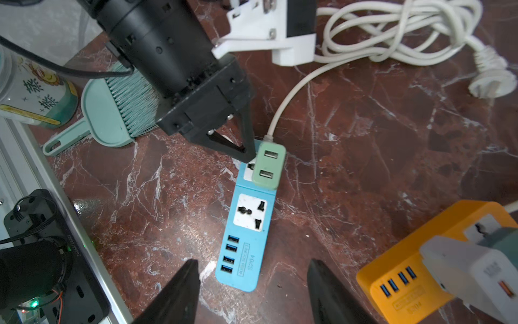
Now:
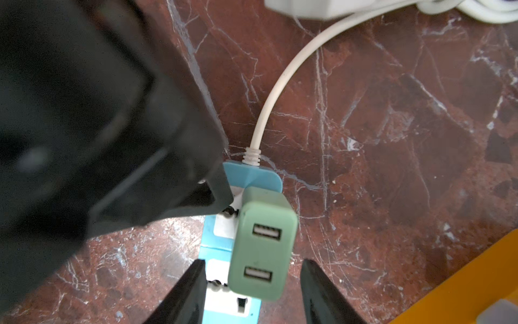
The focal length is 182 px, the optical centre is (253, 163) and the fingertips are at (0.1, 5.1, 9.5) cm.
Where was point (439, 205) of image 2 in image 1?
[397, 179]
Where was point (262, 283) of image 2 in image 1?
[267, 178]
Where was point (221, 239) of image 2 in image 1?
[248, 182]
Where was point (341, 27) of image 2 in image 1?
[321, 70]
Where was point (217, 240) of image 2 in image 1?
[245, 182]
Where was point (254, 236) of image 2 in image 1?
[265, 156]
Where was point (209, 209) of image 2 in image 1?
[242, 156]
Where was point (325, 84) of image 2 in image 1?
[313, 101]
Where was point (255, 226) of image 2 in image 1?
[265, 152]
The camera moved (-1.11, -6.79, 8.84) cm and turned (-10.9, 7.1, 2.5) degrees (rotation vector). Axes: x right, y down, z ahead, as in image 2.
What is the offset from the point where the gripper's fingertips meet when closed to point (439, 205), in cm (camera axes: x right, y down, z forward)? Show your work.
Match in image 1: (397, 179)
Lens distortion: small
Without the rotation = (397, 179) rotated by (10.9, -7.1, -2.5) degrees = (364, 139)
Shift in x = 364 - 439 = -75 px
Pixels from centre = 364 - 253 = 111 px
Depth = (focal length * move right - pixels from centre * move ahead) / shift = (182 * (-1.11) - 111 * 8.84) / (-75) = (-202.02 - 981.24) / (-75) = -1183.26 / (-75) = 15.8 cm
Right of the camera: about 16.2 cm
Down from the camera: about 3.4 cm
From the fingertips = (right, down, depth) - fingertips = (16.2, 3.4, 15.8) - (0.1, 5.1, 9.5) = (16.1, -1.7, 6.3) cm
If I closed now, would that point be between the fingertips? no
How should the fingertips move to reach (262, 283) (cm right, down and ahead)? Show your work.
Match in image 1: (267, 178)
Lens distortion: small
Without the rotation = (267, 178) rotated by (10.9, -7.1, -2.5) degrees = (244, 143)
Shift in y = 143 - 283 = -140 px
Pixels from centre = 143 - 163 = -20 px
Depth = (focal length * move down - pixels from centre * move ahead) / shift = (182 * (-6.79) - (-20) * 8.84) / (-140) = (-1235.78 - (-176.8)) / (-140) = -1058.98 / (-140) = 7.6 cm
Right of the camera: about 0.4 cm
Down from the camera: about 4.7 cm
From the fingertips = (right, down, depth) - fingertips = (0.4, 4.7, 7.6) - (0.1, 5.1, 9.5) = (0.3, -0.4, -1.9) cm
If I closed now, would that point be between the fingertips? maybe
